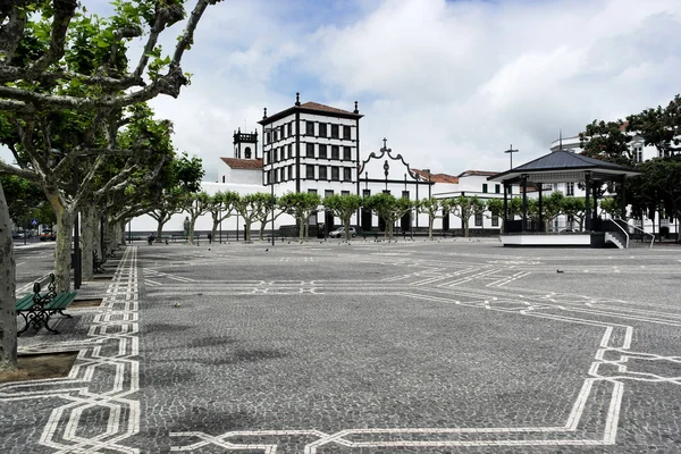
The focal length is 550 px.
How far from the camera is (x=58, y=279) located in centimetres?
1338

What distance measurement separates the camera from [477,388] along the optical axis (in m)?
5.72

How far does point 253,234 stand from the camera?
70.5 m

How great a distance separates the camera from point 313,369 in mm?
6504

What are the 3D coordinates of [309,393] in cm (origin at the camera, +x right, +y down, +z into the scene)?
(-32, 169, 558)

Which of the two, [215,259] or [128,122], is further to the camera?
[215,259]

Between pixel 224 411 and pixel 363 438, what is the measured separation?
4.57 feet

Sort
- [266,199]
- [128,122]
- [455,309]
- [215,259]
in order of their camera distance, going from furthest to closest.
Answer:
[266,199], [215,259], [128,122], [455,309]

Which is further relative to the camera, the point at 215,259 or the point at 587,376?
the point at 215,259

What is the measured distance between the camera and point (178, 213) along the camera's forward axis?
66.1 meters

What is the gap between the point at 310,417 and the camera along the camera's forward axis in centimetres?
491

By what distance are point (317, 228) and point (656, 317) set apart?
6057 cm

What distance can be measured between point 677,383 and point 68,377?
667cm

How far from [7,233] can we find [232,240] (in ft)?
195

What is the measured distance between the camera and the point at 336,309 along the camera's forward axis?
36.7ft

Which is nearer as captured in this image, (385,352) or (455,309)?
(385,352)

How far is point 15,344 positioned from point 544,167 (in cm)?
3525

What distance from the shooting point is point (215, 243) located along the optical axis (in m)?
53.8

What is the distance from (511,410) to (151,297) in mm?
10178

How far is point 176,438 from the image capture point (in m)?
4.41

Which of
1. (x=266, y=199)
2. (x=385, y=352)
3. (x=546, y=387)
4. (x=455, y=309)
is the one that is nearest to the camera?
(x=546, y=387)

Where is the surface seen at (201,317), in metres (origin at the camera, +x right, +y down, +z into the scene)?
(-2.61, 1.69, 10.34)

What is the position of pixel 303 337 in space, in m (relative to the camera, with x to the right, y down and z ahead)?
(-0.56, 1.68, 8.36)
